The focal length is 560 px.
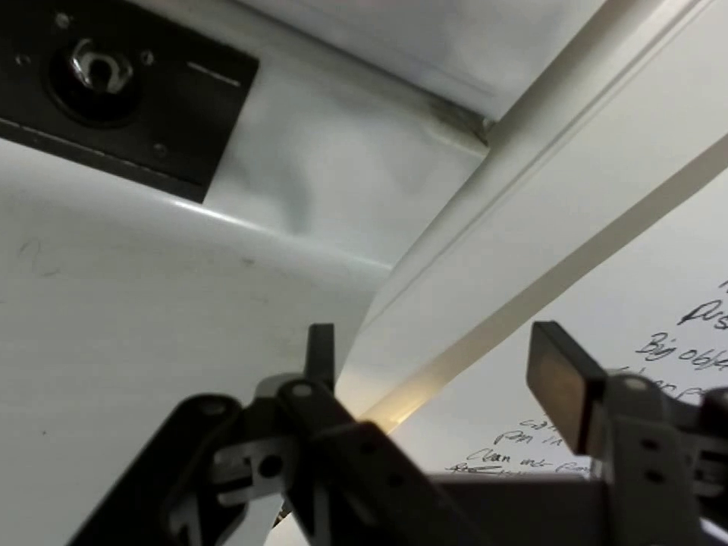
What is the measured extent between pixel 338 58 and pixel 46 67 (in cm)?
7.8

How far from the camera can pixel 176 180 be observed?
0.558ft

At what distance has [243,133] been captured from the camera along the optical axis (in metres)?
0.165

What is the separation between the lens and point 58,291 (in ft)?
0.527

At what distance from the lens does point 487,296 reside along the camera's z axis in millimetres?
258

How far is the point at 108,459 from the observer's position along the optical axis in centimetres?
15.5

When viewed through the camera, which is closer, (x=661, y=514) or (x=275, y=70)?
(x=661, y=514)

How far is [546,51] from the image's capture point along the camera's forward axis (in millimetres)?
165

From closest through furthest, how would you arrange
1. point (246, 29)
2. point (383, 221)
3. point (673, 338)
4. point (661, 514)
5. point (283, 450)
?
point (661, 514), point (283, 450), point (246, 29), point (383, 221), point (673, 338)

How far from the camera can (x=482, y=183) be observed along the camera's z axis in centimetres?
20.7

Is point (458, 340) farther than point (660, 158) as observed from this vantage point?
Yes

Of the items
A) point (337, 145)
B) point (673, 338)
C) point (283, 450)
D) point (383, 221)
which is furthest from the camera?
point (673, 338)

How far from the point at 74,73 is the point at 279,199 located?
68 mm

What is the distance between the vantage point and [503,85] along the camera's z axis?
0.172 metres

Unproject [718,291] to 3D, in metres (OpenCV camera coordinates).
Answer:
(0.152, 0.008, 0.247)

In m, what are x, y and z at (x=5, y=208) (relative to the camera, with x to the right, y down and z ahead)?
(-0.105, -0.019, 0.159)

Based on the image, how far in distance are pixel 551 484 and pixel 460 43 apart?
4.75 inches

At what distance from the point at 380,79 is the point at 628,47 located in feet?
0.241

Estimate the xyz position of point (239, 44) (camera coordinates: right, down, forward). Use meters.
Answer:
(-0.034, -0.062, 0.149)

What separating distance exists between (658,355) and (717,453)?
18.0 centimetres

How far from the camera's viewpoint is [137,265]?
0.173 m
